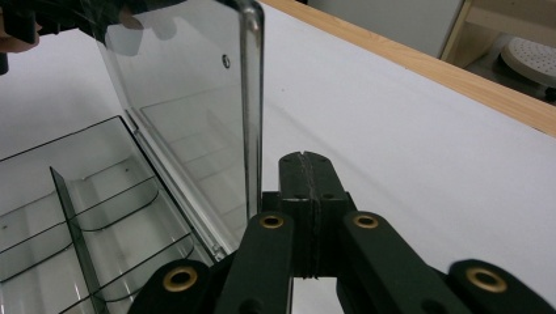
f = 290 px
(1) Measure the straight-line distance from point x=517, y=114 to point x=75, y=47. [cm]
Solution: Approx. 58.5cm.
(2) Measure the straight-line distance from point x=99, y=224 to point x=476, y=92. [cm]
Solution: Approx. 42.7cm.
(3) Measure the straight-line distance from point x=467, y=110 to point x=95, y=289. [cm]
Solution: Approx. 35.4cm.
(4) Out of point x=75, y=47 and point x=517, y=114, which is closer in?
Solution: Point x=517, y=114.
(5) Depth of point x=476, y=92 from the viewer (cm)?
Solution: Approx. 35.3cm.
